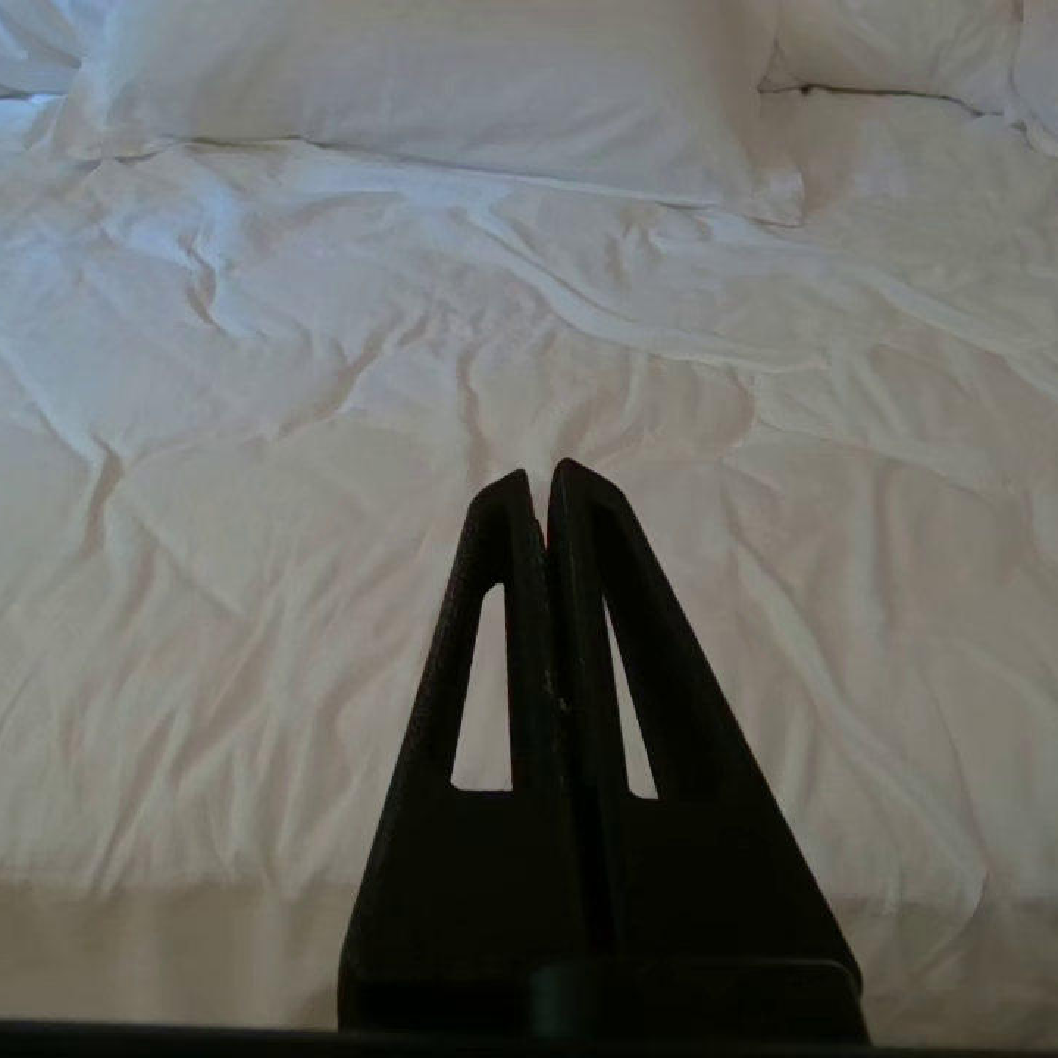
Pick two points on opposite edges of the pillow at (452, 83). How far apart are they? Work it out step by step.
Actual span ≈ 73.9 cm
Endpoints: (93, 51), (759, 111)
Span in the image = √((759 - 93)² + (111 - 51)²) = 669 px
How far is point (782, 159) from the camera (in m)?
0.961
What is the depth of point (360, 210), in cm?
92.6
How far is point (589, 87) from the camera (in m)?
0.933
